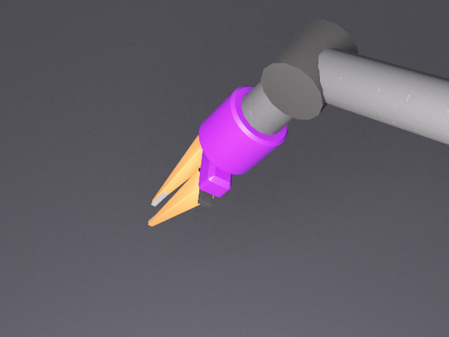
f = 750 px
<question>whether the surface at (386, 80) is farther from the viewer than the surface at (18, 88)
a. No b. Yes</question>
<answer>a</answer>
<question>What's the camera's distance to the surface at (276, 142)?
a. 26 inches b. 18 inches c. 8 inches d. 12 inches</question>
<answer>a</answer>
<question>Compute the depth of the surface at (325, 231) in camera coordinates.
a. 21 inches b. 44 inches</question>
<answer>b</answer>
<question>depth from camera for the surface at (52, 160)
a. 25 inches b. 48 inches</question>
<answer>b</answer>
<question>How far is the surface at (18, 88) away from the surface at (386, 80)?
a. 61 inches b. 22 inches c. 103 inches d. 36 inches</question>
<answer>d</answer>
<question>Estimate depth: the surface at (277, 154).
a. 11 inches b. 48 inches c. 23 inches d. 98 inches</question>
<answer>b</answer>
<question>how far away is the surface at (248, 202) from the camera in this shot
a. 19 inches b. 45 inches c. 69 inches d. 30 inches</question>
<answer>b</answer>
